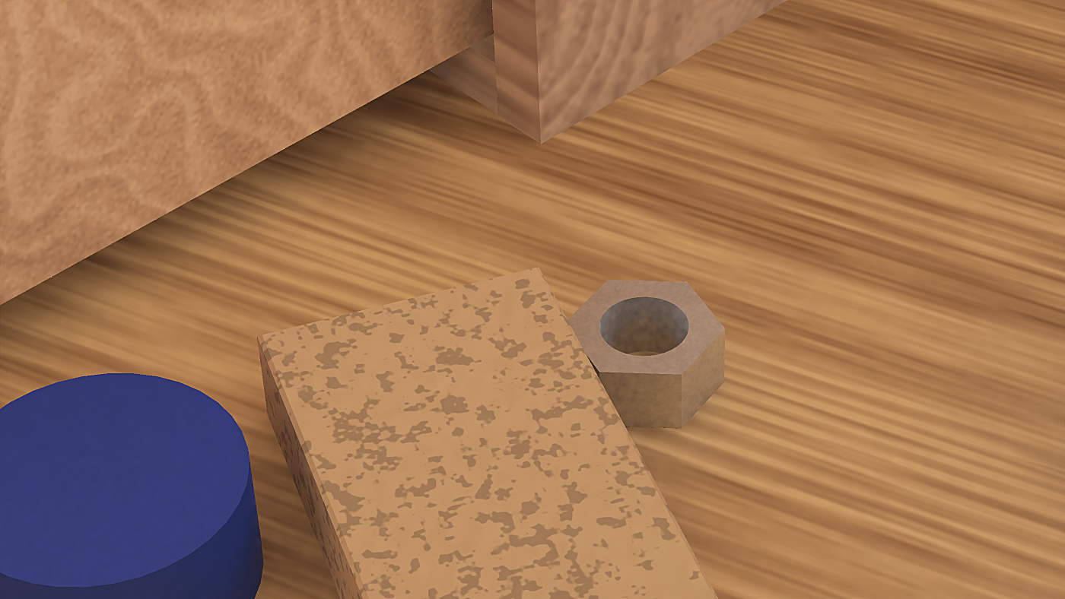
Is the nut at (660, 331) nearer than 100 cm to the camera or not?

Yes

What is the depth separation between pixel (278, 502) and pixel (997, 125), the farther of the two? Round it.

8 cm

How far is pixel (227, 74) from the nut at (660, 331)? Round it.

10 cm

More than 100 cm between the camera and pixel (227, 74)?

No

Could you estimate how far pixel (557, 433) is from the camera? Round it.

46 cm

